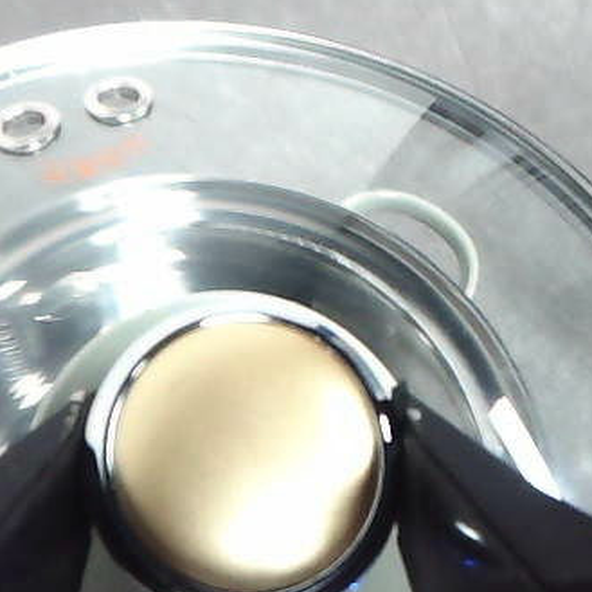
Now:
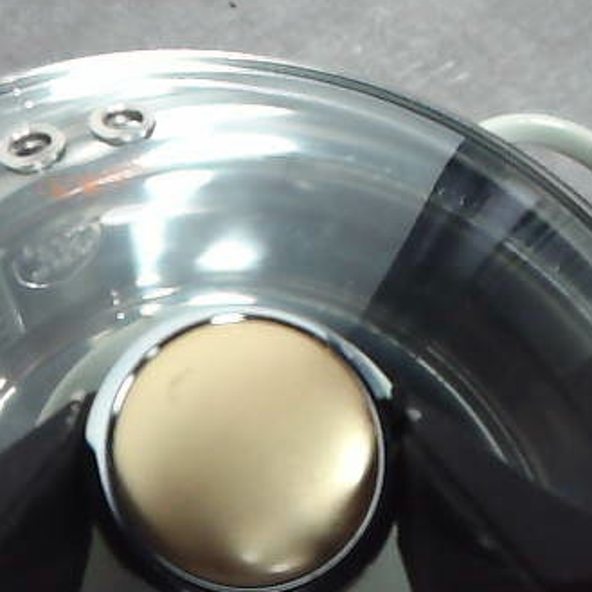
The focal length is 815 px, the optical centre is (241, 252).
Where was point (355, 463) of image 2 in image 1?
moved
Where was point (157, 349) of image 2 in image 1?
moved
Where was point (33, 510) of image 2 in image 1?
on the gripper
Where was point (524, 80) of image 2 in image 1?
[423, 170]
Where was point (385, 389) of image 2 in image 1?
on the gripper
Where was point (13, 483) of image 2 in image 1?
on the gripper
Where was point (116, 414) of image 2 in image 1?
moved
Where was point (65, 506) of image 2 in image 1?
on the gripper
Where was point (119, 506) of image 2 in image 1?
moved
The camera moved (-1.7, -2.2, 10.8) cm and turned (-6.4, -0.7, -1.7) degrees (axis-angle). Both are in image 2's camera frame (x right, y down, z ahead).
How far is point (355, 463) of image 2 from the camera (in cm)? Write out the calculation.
In image 1: it moved, so can't triangulate
Depth by eye ≈ 10.5 cm
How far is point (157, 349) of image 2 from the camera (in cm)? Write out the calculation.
In image 1: it moved, so can't triangulate
Depth by eye ≈ 11.4 cm
